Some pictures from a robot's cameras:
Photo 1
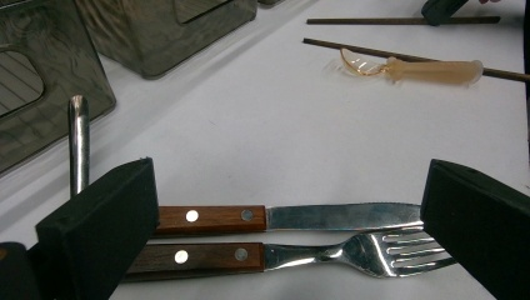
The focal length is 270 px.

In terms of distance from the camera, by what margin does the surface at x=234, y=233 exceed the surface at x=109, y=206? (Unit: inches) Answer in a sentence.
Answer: The depth offset of the surface at x=234, y=233 relative to the surface at x=109, y=206 is 3.0 inches.
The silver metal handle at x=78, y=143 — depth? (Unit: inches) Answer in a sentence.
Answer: The camera is separated from the silver metal handle at x=78, y=143 by 5.6 inches.
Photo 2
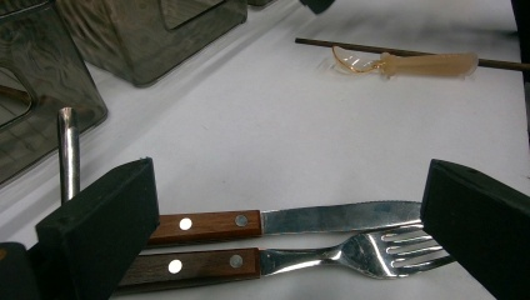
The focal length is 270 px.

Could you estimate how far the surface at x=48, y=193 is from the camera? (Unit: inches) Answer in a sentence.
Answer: The range from the camera to the surface at x=48, y=193 is 5.9 inches.
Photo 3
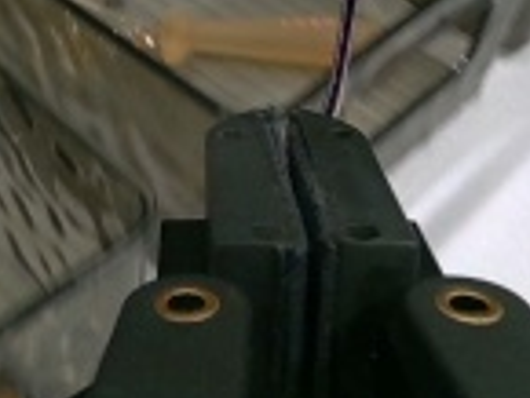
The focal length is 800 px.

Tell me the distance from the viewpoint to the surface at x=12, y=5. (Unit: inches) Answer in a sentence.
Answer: The estimated depth of the surface at x=12, y=5 from the camera is 8.2 inches.
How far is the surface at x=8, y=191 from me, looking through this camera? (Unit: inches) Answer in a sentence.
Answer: Along the camera's viewing axis, the surface at x=8, y=191 is 8.0 inches out.
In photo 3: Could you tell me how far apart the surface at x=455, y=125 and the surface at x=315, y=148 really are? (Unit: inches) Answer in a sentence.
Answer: The 3D distance between the surface at x=455, y=125 and the surface at x=315, y=148 comes to 8.1 inches.
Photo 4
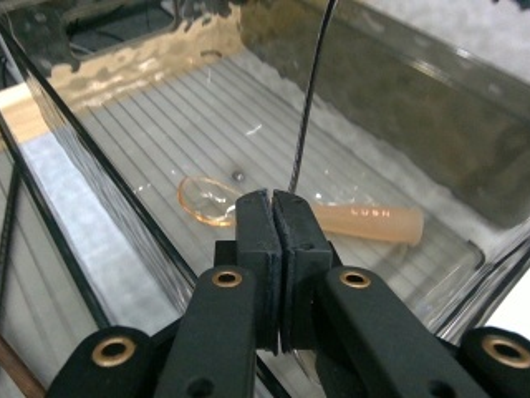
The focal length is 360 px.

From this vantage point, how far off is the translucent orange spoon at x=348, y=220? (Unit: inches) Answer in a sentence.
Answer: The depth of the translucent orange spoon at x=348, y=220 is 7.7 inches.
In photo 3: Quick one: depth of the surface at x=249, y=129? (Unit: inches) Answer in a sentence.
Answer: The surface at x=249, y=129 appears at a camera distance of 4.2 inches.
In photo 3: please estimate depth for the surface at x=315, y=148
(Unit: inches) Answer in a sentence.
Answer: The camera is separated from the surface at x=315, y=148 by 3.8 inches.
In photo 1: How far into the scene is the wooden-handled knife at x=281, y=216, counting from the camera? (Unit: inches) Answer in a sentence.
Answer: The depth of the wooden-handled knife at x=281, y=216 is 5.6 inches.
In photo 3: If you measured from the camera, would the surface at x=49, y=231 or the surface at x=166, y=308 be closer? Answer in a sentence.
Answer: Of the surface at x=166, y=308 and the surface at x=49, y=231, the one nearer the lens is the surface at x=166, y=308.
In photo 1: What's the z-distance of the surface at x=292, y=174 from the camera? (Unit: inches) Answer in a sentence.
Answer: The distance between the lens and the surface at x=292, y=174 is 6.6 inches.
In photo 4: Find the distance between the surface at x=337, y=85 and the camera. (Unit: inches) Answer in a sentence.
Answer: The surface at x=337, y=85 lies at roughly 9.1 inches from the camera.
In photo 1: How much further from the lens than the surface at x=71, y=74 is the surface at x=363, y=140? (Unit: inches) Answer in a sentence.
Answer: Compared with the surface at x=71, y=74, the surface at x=363, y=140 is farther from the lens by 1.5 inches.
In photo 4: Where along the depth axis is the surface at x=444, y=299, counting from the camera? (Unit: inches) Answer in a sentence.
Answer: The surface at x=444, y=299 is at a depth of 7.4 inches.
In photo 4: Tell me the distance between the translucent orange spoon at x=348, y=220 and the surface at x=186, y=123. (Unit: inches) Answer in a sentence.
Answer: The translucent orange spoon at x=348, y=220 and the surface at x=186, y=123 are 5.1 inches apart.
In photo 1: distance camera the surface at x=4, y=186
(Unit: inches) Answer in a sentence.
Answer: The scene depth at the surface at x=4, y=186 is 5.7 inches.
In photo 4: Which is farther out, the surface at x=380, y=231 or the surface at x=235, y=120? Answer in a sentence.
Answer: Out of the surface at x=380, y=231 and the surface at x=235, y=120, the one further from the camera is the surface at x=235, y=120.
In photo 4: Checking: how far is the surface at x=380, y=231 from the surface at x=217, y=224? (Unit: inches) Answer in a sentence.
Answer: The estimated distance from the surface at x=217, y=224 to the surface at x=380, y=231 is 3.5 inches.
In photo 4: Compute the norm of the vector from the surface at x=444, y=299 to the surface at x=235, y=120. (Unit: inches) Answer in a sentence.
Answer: The distance separating the surface at x=444, y=299 and the surface at x=235, y=120 is roughly 6.6 inches.
